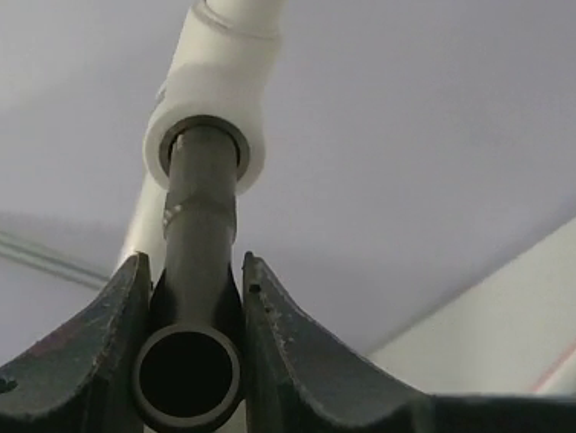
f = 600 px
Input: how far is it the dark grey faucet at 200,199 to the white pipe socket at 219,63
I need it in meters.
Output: Around 0.051 m, point to point.
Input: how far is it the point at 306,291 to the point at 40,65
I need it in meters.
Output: Around 0.503 m, point to point.
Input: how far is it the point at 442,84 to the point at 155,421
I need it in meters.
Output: Around 0.505 m, point to point.
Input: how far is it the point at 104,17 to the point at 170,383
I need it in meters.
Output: Around 0.511 m, point to point.
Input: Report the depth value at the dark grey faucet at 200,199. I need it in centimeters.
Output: The camera is 14.6 cm from the dark grey faucet at 200,199.
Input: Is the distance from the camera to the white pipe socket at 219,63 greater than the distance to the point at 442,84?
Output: No.
